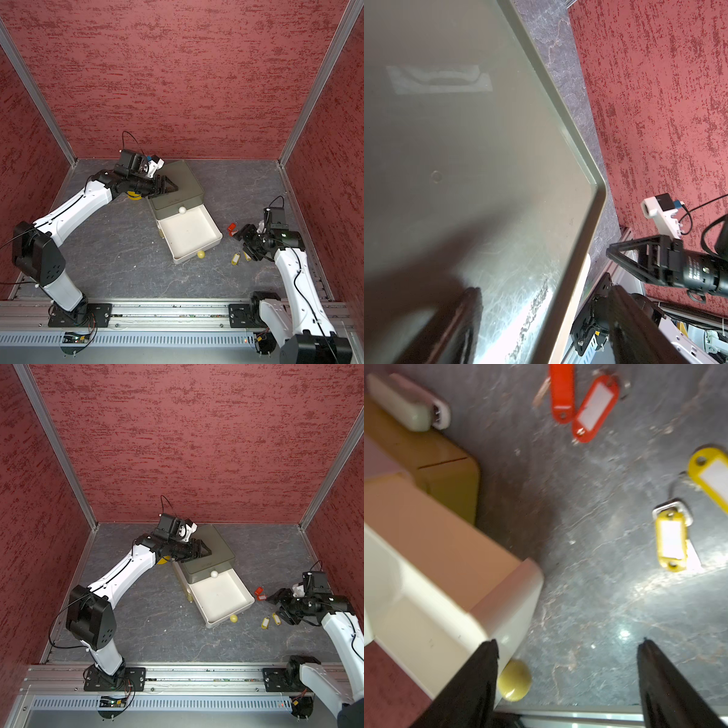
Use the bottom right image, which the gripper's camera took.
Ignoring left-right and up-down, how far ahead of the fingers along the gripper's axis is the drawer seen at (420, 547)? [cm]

7 cm more.

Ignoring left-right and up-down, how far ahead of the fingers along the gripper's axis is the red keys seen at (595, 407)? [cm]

13 cm more.

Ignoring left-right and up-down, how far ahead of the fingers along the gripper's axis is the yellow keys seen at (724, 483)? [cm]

8 cm more.

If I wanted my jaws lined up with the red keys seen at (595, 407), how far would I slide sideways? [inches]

Roughly 1 in right for the red keys seen at (595, 407).

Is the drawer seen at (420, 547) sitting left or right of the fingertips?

Left, no doubt.

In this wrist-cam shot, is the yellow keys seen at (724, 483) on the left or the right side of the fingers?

right

